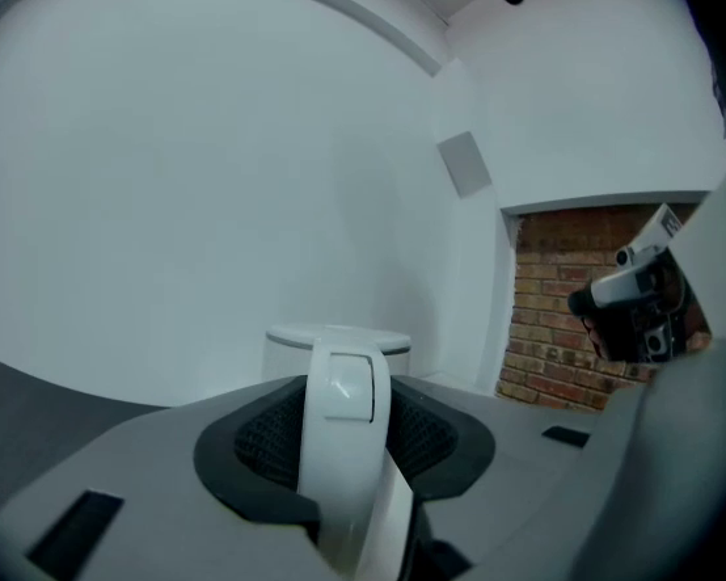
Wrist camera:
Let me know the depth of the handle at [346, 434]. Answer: About 7.6 centimetres
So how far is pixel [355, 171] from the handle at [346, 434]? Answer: About 52.4 centimetres
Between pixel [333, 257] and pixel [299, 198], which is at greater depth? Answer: Pixel [333, 257]
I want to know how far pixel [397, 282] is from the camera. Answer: About 56.5 centimetres
